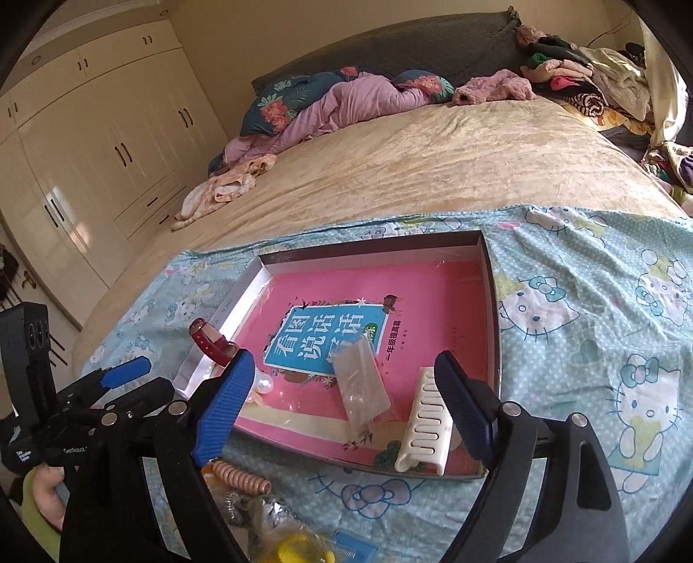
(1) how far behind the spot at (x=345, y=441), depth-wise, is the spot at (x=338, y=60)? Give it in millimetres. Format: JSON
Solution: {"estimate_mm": 1231}
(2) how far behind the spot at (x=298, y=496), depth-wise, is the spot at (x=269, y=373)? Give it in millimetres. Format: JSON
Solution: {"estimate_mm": 102}
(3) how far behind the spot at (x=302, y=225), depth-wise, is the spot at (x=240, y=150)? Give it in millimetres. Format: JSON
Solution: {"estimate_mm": 750}
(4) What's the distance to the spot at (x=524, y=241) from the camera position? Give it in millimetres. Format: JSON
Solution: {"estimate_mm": 251}
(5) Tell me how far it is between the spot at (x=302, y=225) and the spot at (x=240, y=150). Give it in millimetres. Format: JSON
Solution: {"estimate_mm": 1083}
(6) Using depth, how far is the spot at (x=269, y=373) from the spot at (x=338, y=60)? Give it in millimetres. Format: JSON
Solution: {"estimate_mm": 2057}
